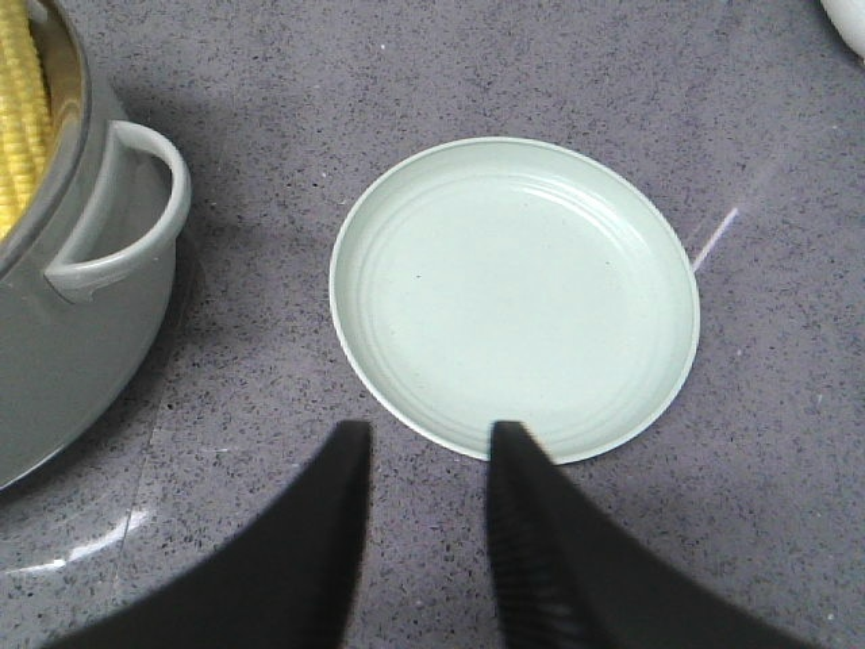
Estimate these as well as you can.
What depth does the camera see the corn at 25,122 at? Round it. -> 27 cm
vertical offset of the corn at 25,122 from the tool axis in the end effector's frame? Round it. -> up 4 cm
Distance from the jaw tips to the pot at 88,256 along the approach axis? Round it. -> 14 cm
